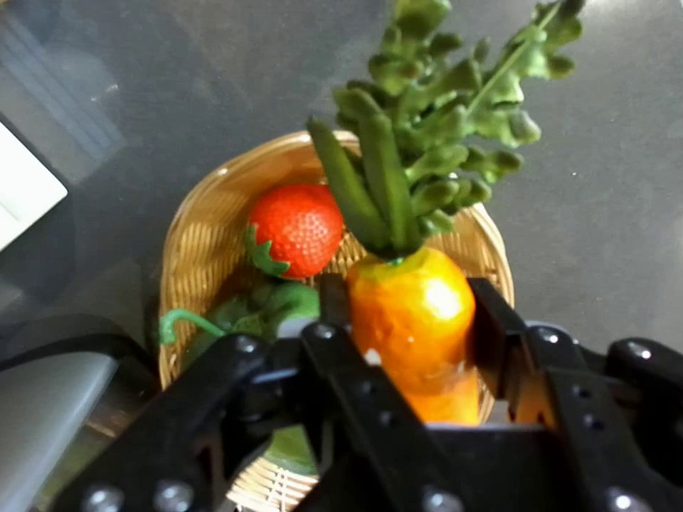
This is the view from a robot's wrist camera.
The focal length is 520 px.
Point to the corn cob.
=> Not in view.
